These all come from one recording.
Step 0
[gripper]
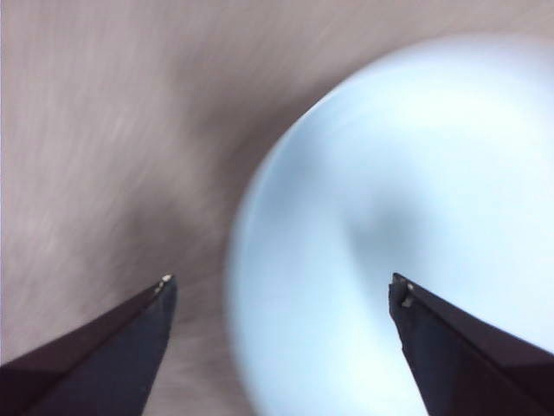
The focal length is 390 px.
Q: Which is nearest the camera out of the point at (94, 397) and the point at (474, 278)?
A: the point at (94, 397)
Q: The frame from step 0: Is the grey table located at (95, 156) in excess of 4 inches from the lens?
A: yes
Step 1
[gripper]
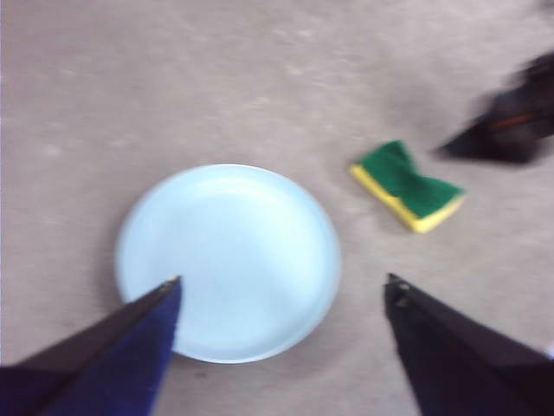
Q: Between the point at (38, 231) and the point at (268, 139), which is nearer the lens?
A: the point at (38, 231)
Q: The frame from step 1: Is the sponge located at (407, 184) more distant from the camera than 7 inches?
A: yes
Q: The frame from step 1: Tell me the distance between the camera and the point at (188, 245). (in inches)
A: 15.3 inches
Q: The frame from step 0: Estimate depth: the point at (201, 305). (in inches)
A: 8.0 inches
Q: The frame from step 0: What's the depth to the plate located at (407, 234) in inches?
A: 8.1 inches
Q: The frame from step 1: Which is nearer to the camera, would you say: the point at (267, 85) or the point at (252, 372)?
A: the point at (252, 372)
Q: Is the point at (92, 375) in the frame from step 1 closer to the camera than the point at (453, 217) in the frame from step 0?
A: yes
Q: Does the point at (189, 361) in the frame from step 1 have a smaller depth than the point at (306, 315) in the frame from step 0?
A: no
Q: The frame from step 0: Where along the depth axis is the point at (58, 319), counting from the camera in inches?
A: 7.9 inches
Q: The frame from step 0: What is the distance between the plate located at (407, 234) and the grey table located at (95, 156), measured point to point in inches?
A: 6.9 inches
